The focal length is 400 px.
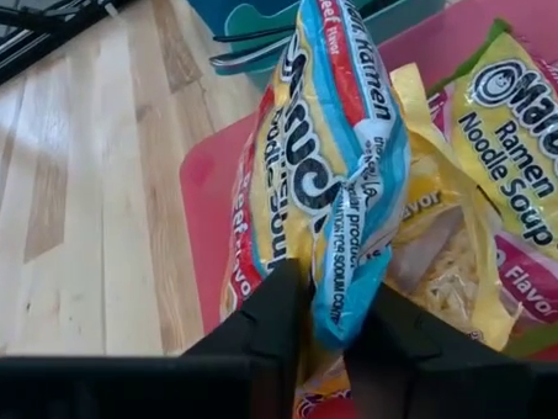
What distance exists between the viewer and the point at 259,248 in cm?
11.4

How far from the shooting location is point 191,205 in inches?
8.86

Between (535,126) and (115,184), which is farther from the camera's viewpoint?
(115,184)

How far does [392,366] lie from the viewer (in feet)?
0.216

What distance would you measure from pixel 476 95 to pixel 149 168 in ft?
0.890

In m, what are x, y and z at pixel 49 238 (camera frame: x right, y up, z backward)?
(-0.208, -0.026, -0.364)

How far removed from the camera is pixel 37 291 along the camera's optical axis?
33.2 cm

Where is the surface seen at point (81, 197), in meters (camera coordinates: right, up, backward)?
(-0.185, 0.011, -0.376)

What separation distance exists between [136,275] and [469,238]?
0.240 metres

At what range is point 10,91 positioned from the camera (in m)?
0.591

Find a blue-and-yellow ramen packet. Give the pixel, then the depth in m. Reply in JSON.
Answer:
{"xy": [334, 147], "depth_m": 0.096}

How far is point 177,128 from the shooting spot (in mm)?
372

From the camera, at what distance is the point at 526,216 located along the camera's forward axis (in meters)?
0.145

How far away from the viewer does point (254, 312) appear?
0.074 m

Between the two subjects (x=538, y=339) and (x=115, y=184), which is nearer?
(x=538, y=339)

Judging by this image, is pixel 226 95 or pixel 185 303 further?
pixel 226 95

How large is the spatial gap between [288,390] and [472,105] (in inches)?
6.32

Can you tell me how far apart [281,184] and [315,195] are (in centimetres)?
1.6
